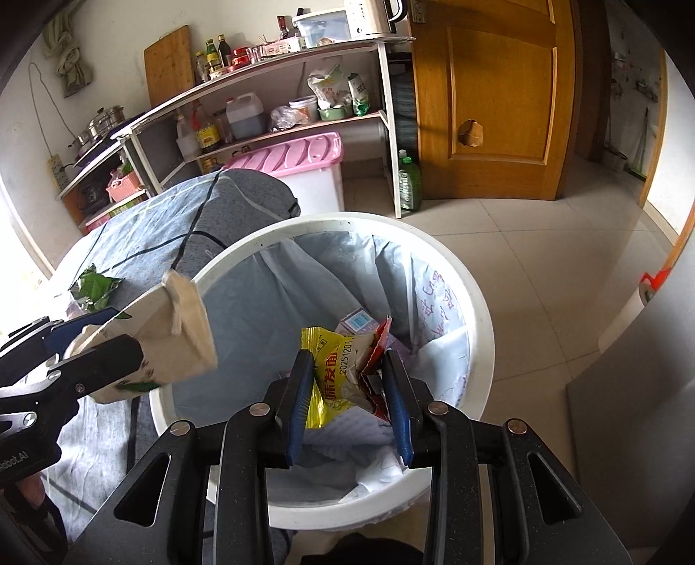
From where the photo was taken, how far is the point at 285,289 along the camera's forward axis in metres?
0.269

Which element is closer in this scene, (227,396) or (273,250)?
(227,396)

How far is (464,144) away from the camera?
91.4 centimetres

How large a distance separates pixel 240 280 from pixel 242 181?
0.248m

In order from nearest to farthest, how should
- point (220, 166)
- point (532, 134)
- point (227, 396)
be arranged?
point (227, 396) → point (532, 134) → point (220, 166)

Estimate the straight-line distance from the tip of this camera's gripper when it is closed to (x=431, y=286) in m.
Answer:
0.111

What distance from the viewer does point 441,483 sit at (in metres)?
0.048

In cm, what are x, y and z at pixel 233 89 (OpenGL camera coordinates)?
(-53.5, 96.0, -91.1)

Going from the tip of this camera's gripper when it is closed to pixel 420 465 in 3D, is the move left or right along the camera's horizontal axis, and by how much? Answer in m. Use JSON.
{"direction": "right", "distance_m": 0.021}

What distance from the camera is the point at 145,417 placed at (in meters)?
0.138

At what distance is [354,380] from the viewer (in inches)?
4.10

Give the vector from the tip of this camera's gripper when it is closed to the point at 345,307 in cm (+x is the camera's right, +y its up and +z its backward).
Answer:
(-0.2, 2.0, -15.5)

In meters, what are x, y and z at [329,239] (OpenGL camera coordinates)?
(-0.015, 0.050, -0.247)

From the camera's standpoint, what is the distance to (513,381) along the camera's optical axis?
573mm

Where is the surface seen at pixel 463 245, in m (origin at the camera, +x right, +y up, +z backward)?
(0.440, 0.174, -0.923)

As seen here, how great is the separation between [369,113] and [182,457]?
124.6cm

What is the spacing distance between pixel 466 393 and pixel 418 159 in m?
1.100

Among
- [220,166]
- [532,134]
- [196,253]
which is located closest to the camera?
[196,253]

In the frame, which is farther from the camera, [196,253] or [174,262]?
[196,253]

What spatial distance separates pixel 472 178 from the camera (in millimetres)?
1025

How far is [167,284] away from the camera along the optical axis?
96 millimetres

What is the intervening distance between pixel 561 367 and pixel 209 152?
1.637 metres

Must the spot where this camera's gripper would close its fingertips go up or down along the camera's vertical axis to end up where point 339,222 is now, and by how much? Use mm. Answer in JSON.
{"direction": "up", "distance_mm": 99}

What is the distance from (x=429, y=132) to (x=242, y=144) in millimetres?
863

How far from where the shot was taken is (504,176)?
98.6 centimetres

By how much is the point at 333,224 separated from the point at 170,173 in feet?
3.966

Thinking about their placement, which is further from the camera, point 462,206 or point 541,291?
point 462,206
